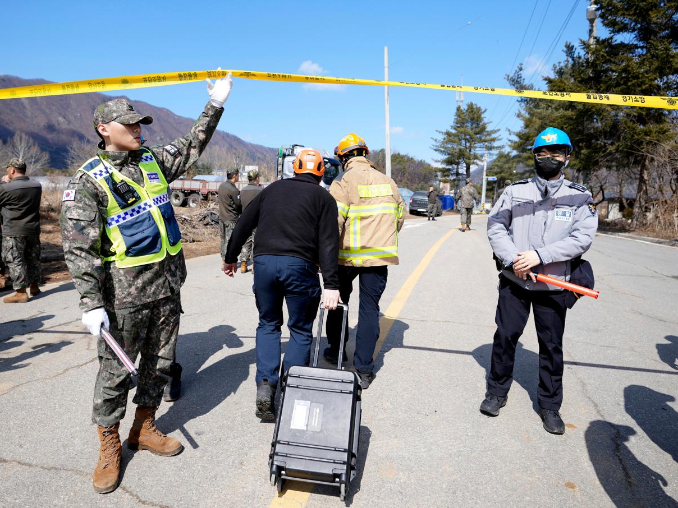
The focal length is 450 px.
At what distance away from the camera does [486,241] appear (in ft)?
48.9

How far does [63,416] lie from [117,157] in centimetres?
201

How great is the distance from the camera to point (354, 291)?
7.59 m

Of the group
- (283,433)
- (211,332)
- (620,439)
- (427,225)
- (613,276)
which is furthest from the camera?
(427,225)

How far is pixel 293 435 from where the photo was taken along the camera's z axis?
2532 millimetres

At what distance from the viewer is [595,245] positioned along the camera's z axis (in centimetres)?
1586

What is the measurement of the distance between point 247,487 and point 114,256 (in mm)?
1564

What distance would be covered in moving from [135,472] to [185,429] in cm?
50

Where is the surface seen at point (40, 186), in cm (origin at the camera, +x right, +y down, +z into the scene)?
(-465, -104, 686)

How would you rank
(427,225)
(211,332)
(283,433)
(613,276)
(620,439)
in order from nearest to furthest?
(283,433)
(620,439)
(211,332)
(613,276)
(427,225)

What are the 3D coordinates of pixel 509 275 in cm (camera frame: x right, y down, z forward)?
(130, 16, 344)

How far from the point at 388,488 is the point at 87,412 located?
2301 millimetres

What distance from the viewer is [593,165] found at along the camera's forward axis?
2527 centimetres

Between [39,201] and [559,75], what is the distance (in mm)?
39820

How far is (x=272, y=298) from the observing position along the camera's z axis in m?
3.23

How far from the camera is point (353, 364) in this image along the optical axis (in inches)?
160

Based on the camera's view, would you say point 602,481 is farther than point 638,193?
No

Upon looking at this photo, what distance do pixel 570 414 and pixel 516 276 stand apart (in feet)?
3.97

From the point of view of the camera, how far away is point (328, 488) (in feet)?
8.67

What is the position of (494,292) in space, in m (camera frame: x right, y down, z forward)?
(2.64, 0.66, 7.68)

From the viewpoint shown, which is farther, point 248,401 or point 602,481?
point 248,401

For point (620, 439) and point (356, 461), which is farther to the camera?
point (620, 439)

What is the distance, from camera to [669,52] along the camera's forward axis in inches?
823
